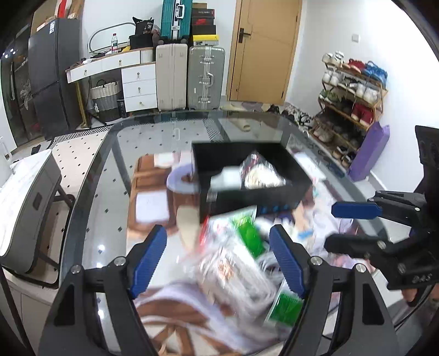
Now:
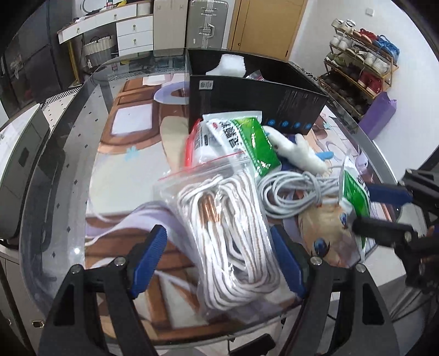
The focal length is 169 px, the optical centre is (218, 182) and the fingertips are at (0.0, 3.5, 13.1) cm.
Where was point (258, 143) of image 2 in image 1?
[250, 239]
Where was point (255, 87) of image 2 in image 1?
[249, 193]
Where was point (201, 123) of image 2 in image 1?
[209, 224]
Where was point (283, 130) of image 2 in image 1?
[274, 213]
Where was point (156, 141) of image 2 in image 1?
[175, 231]
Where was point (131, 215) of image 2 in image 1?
[164, 288]
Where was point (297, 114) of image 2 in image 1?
[285, 199]
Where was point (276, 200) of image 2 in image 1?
[265, 274]
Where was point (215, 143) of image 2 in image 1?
[219, 241]
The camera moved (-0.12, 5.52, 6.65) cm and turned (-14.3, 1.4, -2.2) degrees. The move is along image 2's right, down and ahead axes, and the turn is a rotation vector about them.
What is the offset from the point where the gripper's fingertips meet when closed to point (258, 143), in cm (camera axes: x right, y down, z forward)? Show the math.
In image 1: (250, 239)
Lens distortion: too large to triangulate
Depth: about 15.3 cm
Right of the camera: about 3.8 cm
Down from the camera: about -3.7 cm
Offset = (right, down, depth) - fingertips = (3.8, -3.7, 15.3) - (0.0, 3.5, 13.1) = (3.8, -7.2, 2.2) cm
Between the fingers? no
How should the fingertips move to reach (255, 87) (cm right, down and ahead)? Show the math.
In image 1: (249, 193)
Lens distortion: too large to triangulate
Depth: about 14.3 cm
Right of the camera: about 3.6 cm
Down from the camera: about -9.3 cm
Offset = (right, down, depth) - fingertips = (3.6, -9.3, 14.3) - (0.0, 3.5, 13.1) = (3.6, -12.8, 1.2) cm
Between the fingers? no
